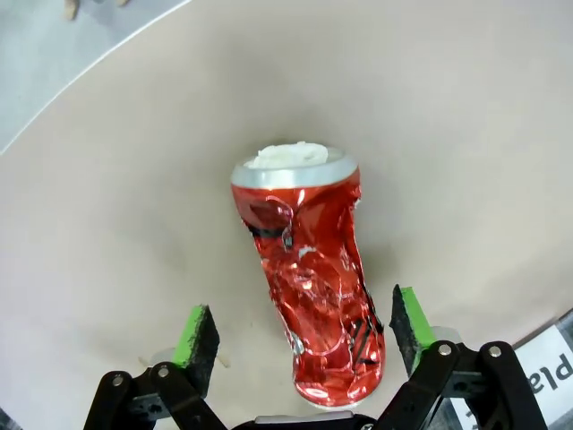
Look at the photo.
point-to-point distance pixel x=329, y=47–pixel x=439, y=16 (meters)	0.062
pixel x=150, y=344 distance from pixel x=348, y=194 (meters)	0.162
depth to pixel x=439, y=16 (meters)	0.129
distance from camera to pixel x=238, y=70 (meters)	0.140
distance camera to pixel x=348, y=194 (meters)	0.127
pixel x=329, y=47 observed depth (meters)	0.137
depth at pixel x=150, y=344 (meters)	0.193
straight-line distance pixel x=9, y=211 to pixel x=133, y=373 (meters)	0.145
